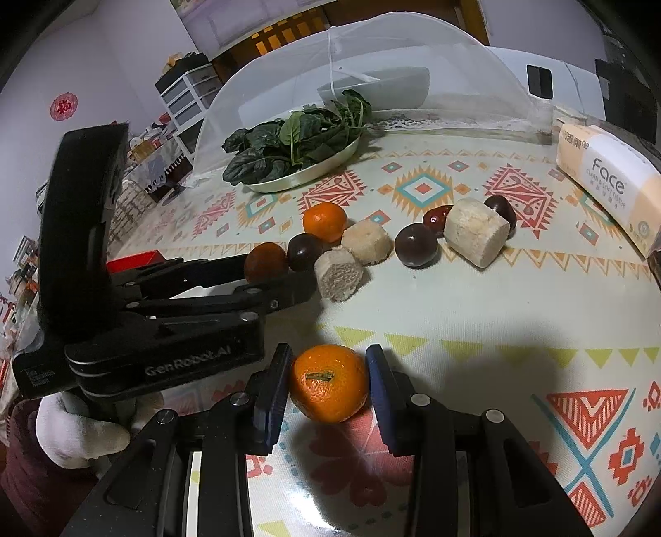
Question: distance camera the spot at pixel (221,191)
Round it.
Answer: 37 centimetres

Question: distance camera the spot at pixel (331,316)
Round it.
Answer: 15 centimetres

Question: distance camera the spot at pixel (252,302)
Round it.
Answer: 11 centimetres

Question: distance camera the spot at pixel (432,120)
Round it.
Answer: 26 centimetres

Question: distance camera the spot at pixel (532,262)
Round it.
Answer: 12 centimetres

